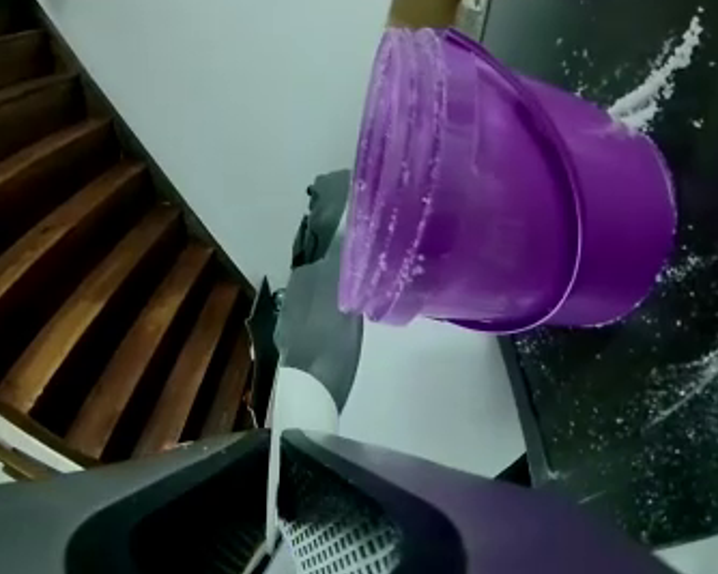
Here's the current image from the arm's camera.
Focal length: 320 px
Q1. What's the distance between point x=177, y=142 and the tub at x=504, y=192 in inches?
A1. 60.3 inches

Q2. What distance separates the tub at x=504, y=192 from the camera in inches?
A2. 4.7 inches

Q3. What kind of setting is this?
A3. It is an indoor space with a wooden staircase, a pale wall and a dark surface scattered with white powder.

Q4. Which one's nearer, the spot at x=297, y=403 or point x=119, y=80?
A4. the spot at x=297, y=403

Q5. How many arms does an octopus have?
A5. An octopus has eight arms.

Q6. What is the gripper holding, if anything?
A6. A thin, pale object with a rounded part

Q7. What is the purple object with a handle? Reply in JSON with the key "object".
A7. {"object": "bucket"}

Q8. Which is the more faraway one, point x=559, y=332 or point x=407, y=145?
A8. point x=559, y=332

